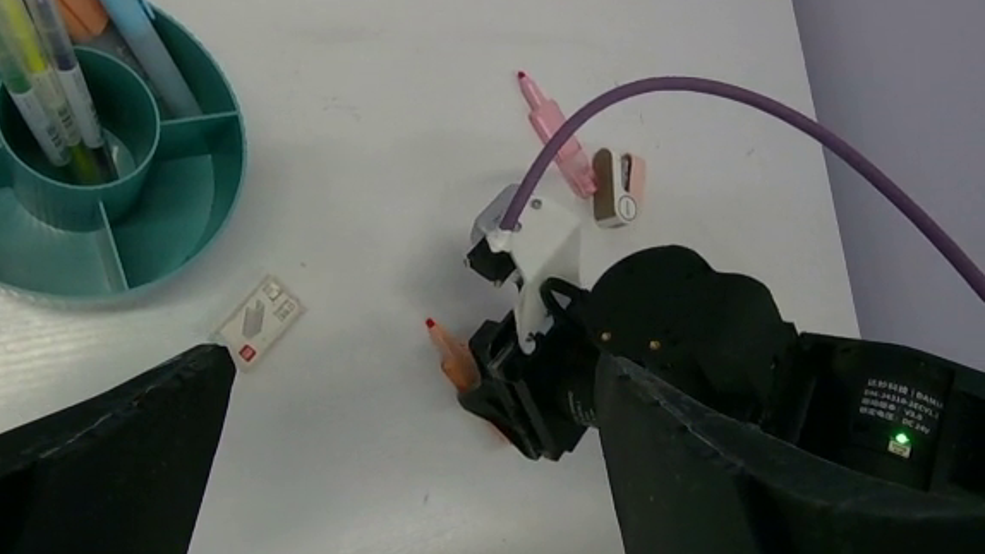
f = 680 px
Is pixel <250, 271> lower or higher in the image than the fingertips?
Higher
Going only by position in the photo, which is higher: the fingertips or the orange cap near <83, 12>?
The orange cap near <83, 12>
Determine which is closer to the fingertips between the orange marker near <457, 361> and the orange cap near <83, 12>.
The orange cap
